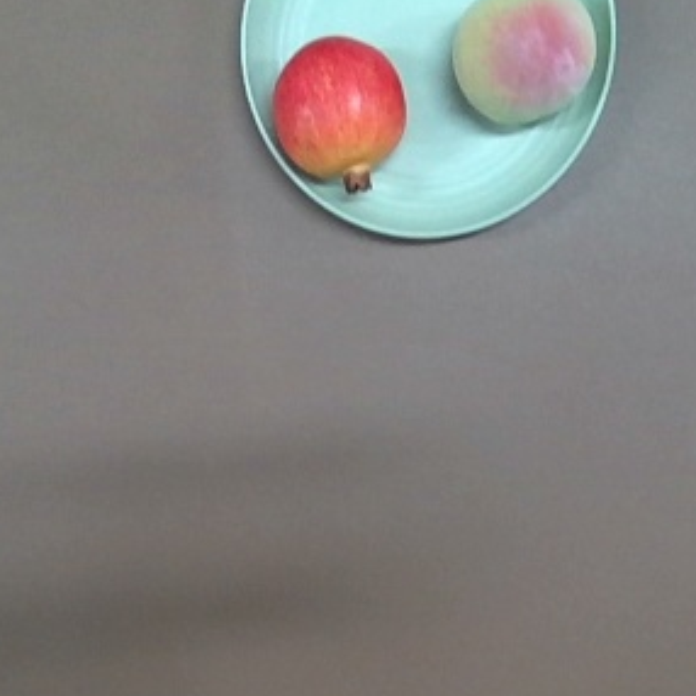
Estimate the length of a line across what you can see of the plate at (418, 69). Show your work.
Real span ≈ 22.2 cm
Edge pixels: (244, 69), (612, 69)
Span in the image = 612 − 244 = 368 px
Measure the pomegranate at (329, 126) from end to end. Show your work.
Real span ≈ 7.9 cm
Edge pixels: (306, 173), (369, 47)
Span in the image = √((369 − 306)² + (173 − 47)²) = 141 px
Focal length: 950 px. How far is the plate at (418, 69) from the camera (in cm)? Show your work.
Distance = focal length × real span / span in the image = 950 × 22.2 / 368 = 57.3 cm
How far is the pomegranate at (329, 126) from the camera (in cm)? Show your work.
Distance = focal length × real span / span in the image = 950 × 7.9 / 141 = 53.2 cm
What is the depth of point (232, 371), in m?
0.631
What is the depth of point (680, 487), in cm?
62.7
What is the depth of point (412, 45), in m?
0.579
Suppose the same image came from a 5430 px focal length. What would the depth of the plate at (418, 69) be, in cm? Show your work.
Distance = focal length × real span / span in the image = 5430 × 22.2 / 368 = 327.6 cm
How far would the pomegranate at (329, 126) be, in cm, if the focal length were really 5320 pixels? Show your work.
Distance = focal length × real span / span in the image = 5320 × 7.9 / 141 = 298.1 cm
